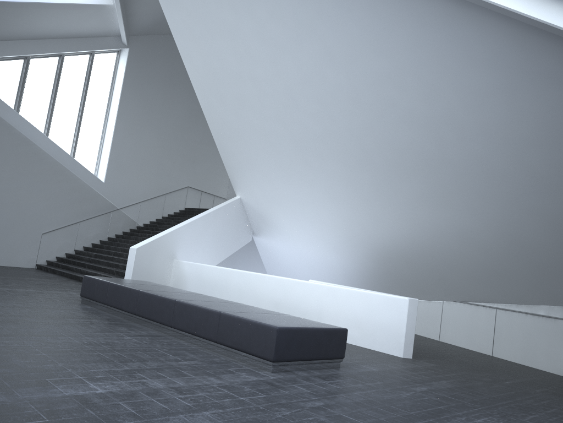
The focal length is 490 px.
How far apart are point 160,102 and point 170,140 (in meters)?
1.85

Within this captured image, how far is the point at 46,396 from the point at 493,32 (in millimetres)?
7208

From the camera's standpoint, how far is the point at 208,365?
19.5 feet

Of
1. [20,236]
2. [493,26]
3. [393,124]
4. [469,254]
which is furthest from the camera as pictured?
[20,236]

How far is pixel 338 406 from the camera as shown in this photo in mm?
4979

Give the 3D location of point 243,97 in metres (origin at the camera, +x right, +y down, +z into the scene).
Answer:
(-1.06, -3.14, 13.48)

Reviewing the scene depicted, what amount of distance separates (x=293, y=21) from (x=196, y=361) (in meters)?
7.07

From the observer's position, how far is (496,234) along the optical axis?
9886 millimetres

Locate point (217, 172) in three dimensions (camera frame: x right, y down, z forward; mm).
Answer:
(-3518, -2129, 26780)

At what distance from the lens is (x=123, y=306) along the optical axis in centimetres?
880

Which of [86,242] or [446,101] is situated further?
[86,242]

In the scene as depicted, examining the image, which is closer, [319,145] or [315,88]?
[315,88]

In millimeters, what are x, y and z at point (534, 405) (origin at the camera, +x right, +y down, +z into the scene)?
(3310, 2539, 6388)

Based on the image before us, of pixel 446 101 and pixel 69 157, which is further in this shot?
pixel 69 157

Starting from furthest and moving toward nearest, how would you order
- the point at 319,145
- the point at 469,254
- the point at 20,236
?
the point at 20,236 → the point at 319,145 → the point at 469,254

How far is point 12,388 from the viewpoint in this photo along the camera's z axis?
160 inches

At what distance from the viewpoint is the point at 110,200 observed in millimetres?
20524

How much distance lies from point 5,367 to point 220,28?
960 cm

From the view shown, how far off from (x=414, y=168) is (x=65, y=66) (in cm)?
1489

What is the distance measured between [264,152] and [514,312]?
7966mm

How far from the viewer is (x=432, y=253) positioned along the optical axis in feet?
39.1

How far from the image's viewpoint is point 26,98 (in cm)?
1763

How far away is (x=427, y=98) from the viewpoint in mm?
8829
